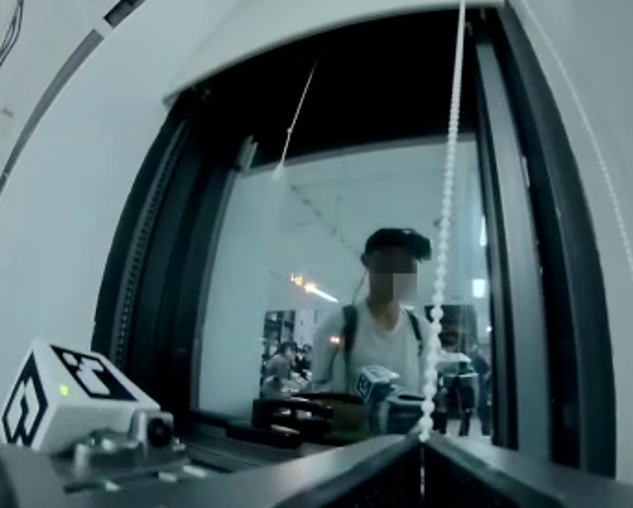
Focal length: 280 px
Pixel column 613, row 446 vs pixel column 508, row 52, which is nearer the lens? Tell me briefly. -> It's pixel column 613, row 446.
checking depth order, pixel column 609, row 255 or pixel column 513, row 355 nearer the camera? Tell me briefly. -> Looks like pixel column 609, row 255.
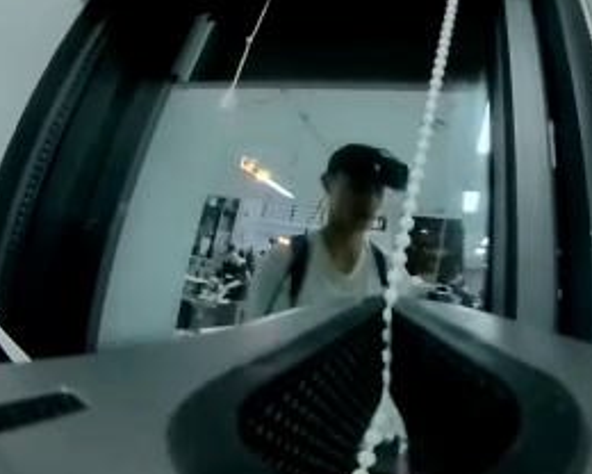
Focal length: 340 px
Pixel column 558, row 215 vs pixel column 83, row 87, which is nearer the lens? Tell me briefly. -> It's pixel column 558, row 215.
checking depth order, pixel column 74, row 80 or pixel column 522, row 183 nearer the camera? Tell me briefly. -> Looks like pixel column 522, row 183.
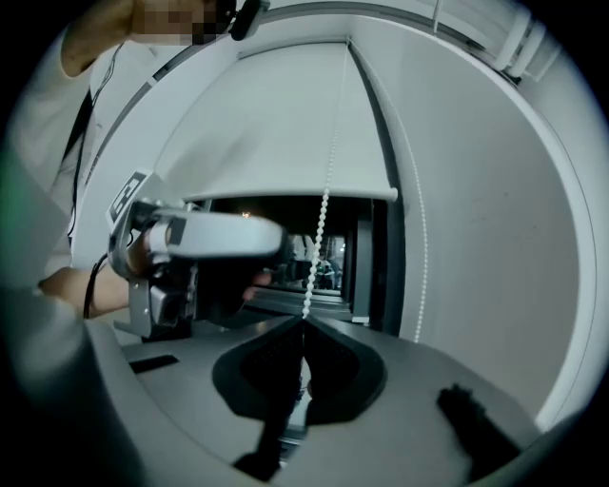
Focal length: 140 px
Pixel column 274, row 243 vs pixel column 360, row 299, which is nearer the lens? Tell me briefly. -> It's pixel column 274, row 243.
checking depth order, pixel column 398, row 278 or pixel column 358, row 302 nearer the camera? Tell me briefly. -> Looks like pixel column 398, row 278.
